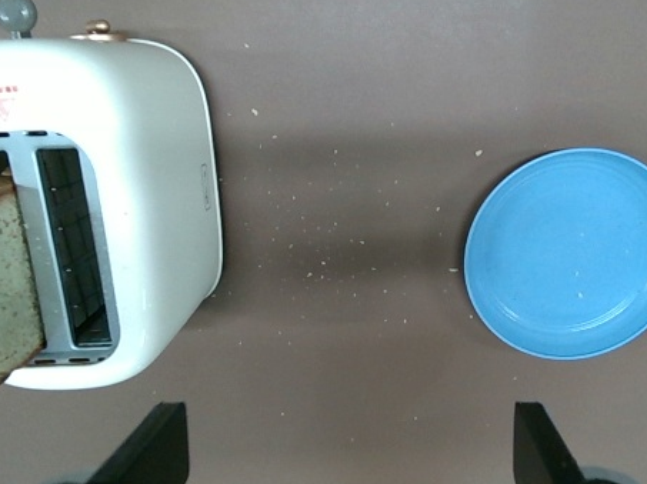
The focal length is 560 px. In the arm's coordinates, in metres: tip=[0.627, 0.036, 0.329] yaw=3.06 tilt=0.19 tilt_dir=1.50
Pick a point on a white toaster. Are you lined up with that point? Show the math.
White toaster: pixel (140, 213)
Spot straight below the gripper: (374, 169)
Offset right in the picture ≈ -0.138 m
Offset up in the picture ≈ 0.011 m (as if seen from straight overhead; perspective puts the point's pixel below the landing spot)
Picture right, in the arm's axes = (cos(yaw), sin(yaw)) = (cos(3.06), sin(3.06)) = (-0.997, 0.082)
Picture up, in the arm's axes = (-sin(yaw), cos(yaw)) = (-0.082, -0.997)
Move = offset right × picture right + offset up × picture up = -0.138 × (-0.997, 0.082) + 0.011 × (-0.082, -0.997) = (0.137, -0.022) m
New position = tip + move = (0.627, 0.036) + (0.137, -0.022) = (0.764, 0.014) m
Length of the move = √(0.137² + (-0.022)²) = 0.139 m
Lined up (within 0.02 m)? 0.139 ≥ 0.02, so no
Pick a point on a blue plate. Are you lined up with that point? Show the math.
Blue plate: pixel (577, 254)
Spot straight below the gripper: (374, 169)
Offset right in the picture ≈ 0.184 m
Offset up in the picture ≈ -0.083 m
Picture right, in the arm's axes = (cos(yaw), sin(yaw)) = (cos(3.06), sin(3.06)) = (-0.997, 0.082)
Picture up, in the arm's axes = (-sin(yaw), cos(yaw)) = (-0.082, -0.997)
Move = offset right × picture right + offset up × picture up = 0.184 × (-0.997, 0.082) + (-0.083) × (-0.082, -0.997) = (-0.177, 0.098) m
New position = tip + move = (0.627, 0.036) + (-0.177, 0.098) = (0.450, 0.134) m
Length of the move = √((-0.177)² + 0.098²) = 0.202 m
Lined up (within 0.02 m)? 0.202 ≥ 0.02, so no
